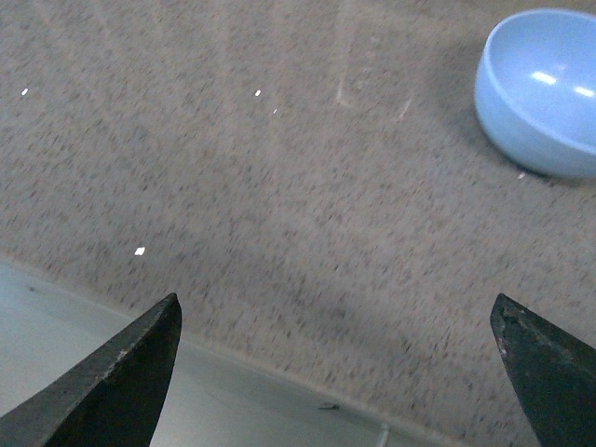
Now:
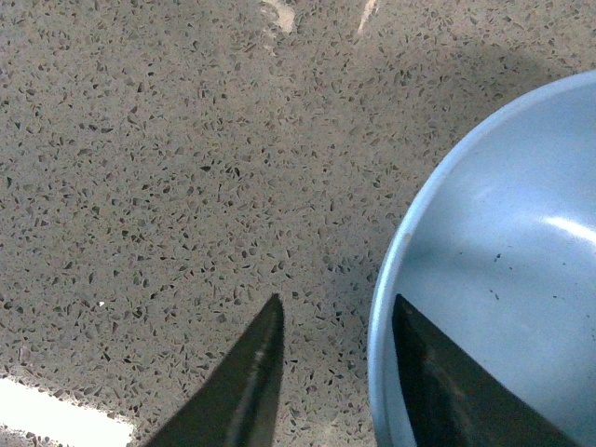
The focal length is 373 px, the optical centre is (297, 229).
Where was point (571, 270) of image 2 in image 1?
[548, 112]
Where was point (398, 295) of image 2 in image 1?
on the gripper
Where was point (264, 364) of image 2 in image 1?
on the gripper
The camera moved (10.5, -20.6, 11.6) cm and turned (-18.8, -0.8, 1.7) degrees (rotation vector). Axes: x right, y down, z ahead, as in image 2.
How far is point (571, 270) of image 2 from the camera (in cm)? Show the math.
Same point in image 1: (548, 112)
Lens distortion: small
With the camera's turn undone = (548, 112) rotated by (18.8, 0.8, -1.7) degrees = (598, -56)
Shift in y = -56 - 270 = -326 px
Pixels from centre = -56 - 229 = -285 px
Depth = (focal length * move down - pixels from centre * move ahead) / shift = (373 * (-20.6) - (-285) * 11.6) / (-326) = (-7683.8 - (-3306)) / (-326) = -4377.8 / (-326) = 13.4 cm
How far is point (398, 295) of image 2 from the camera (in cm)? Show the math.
Same point in image 1: it moves with the camera, so can't triangulate
Depth: about 9.8 cm
